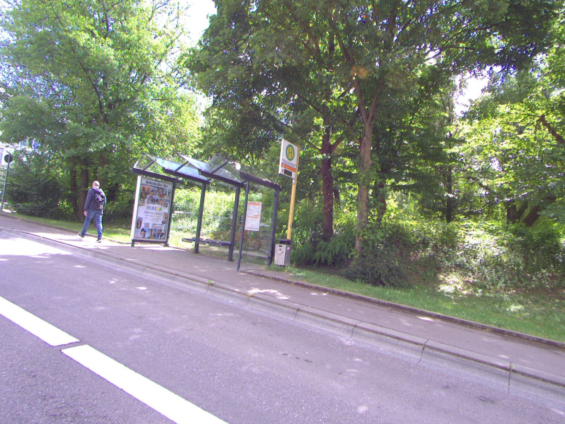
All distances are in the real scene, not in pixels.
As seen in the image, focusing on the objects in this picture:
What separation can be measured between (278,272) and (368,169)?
3.63 metres

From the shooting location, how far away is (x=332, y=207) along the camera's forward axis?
13.7 metres

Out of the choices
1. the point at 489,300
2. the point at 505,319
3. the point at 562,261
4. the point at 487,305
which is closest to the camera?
the point at 505,319

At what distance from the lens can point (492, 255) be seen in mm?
11414

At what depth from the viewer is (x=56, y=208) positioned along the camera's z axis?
1980 cm

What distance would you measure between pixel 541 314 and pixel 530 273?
3.05 meters

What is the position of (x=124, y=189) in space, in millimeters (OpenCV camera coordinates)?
(-9657, -1276, 22057)

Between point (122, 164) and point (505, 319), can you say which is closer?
point (505, 319)

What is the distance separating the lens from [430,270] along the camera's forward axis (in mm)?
11015

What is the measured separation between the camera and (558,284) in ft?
30.7

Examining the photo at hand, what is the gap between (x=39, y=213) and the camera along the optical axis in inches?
762

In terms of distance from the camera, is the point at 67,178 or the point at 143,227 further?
the point at 67,178

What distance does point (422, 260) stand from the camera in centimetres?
1181

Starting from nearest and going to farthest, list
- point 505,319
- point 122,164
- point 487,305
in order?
point 505,319, point 487,305, point 122,164

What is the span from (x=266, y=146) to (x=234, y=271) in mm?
6153

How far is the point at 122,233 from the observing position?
634 inches

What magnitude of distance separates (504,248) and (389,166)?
15.7ft

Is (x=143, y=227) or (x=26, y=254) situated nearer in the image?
(x=26, y=254)

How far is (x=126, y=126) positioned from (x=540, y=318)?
53.4 feet

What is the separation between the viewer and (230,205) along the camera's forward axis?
59.1ft

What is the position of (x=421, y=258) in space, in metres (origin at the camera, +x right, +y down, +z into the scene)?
(4.91, 1.57, 12.01)

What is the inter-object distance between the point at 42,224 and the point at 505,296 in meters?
17.0

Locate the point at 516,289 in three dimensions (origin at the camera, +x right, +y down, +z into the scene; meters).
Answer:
(6.75, 2.14, 9.61)
